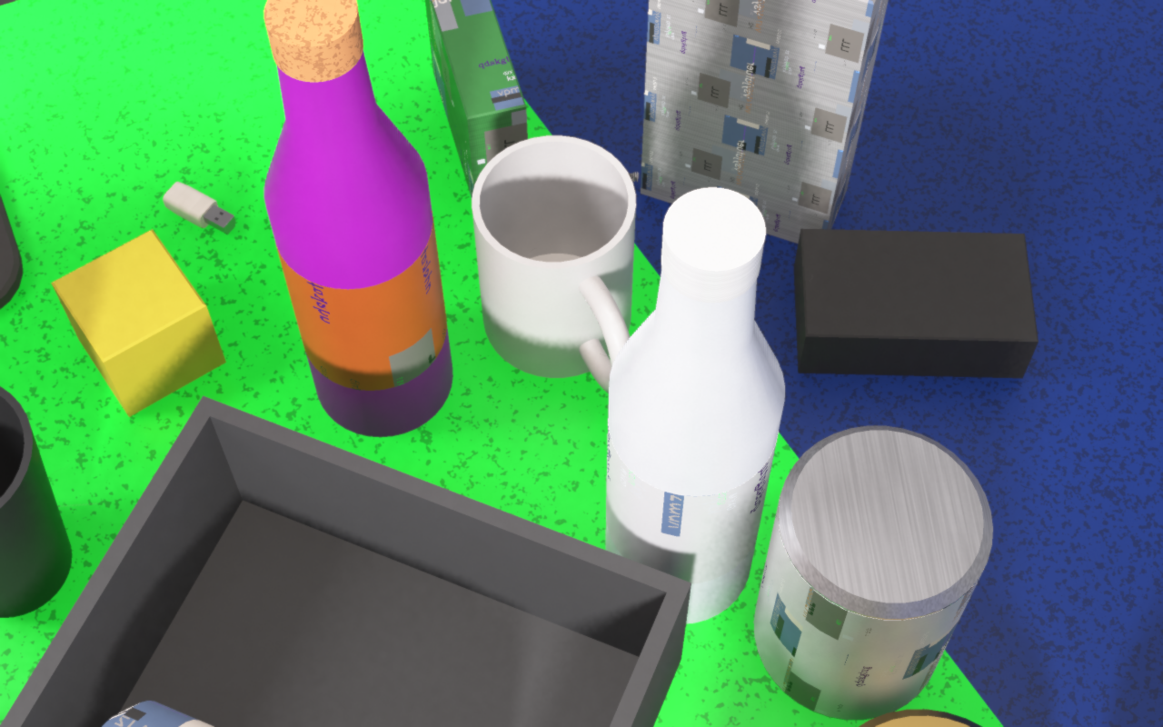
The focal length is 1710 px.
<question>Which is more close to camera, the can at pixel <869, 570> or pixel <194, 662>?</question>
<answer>The can at pixel <869, 570>.</answer>
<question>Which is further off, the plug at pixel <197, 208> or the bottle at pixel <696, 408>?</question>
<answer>The plug.</answer>
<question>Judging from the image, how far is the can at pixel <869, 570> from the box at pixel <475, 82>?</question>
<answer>Around 288 millimeters.</answer>
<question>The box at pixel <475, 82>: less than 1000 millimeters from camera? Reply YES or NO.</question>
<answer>YES.</answer>
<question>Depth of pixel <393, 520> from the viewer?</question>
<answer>Around 661 millimeters.</answer>
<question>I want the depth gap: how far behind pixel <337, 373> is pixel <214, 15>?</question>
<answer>Around 163 millimeters.</answer>
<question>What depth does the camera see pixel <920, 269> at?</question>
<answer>Around 735 millimeters.</answer>
